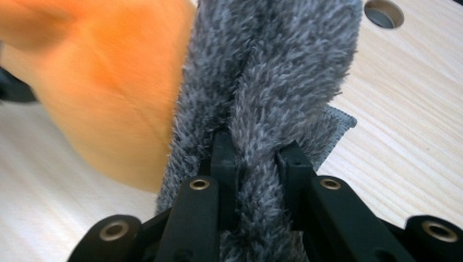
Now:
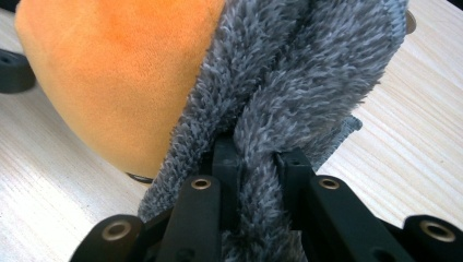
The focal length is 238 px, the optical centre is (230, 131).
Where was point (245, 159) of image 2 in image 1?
moved
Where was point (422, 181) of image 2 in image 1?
[406, 168]
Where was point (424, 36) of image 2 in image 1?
[412, 29]
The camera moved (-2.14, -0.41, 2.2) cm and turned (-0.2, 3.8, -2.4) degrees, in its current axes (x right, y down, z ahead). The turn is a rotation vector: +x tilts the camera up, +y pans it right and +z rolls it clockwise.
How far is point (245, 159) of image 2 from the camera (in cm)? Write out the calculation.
Match in image 1: it moved, so can't triangulate
Depth ≈ 8.3 cm
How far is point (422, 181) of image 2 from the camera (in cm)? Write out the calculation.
Match in image 1: (406, 168)
Lens distortion: small
Corrected for the turn = (406, 168) rotated by (0.2, -3.8, 2.4) degrees = (381, 172)
Disparity in x = 381 − 422 = -41 px
Pixels from centre = 381 − 230 = 151 px
Depth = (focal length × move right − pixels from centre × move ahead) / disparity = (238 × (-2.14) − 151 × 2.2) / (-41) = (-509.32 − 332.2) / (-41) = -841.52 / (-41) = 20.5 cm
